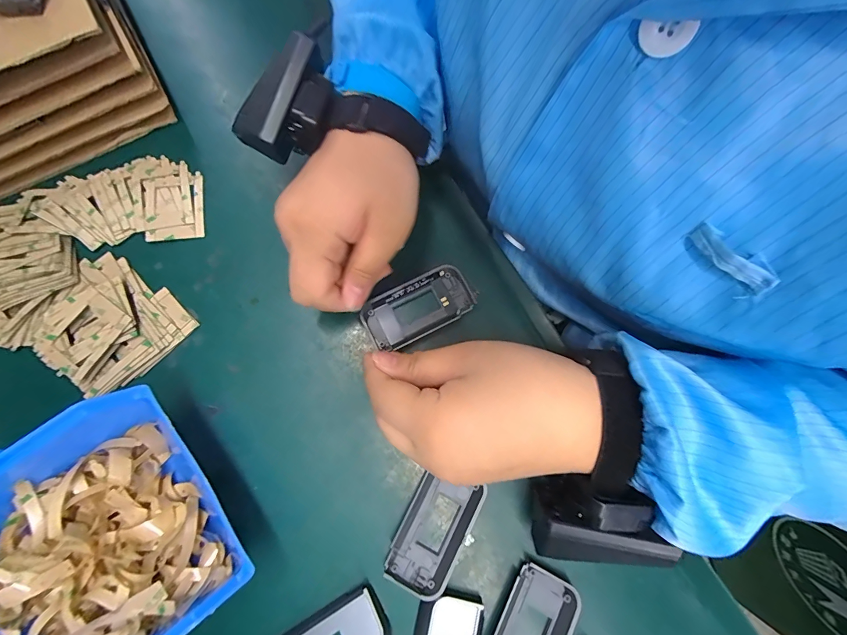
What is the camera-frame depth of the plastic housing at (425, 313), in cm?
26.1
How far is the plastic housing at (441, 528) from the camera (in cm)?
22.8
